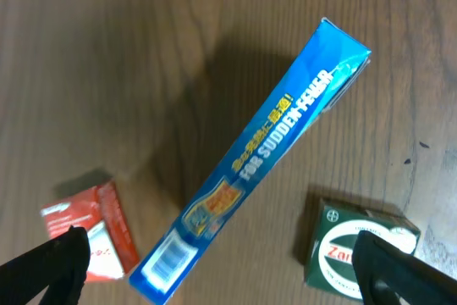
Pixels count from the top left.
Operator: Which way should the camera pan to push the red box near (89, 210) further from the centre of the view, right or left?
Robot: Right
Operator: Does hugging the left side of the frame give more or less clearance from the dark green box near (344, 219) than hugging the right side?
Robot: More
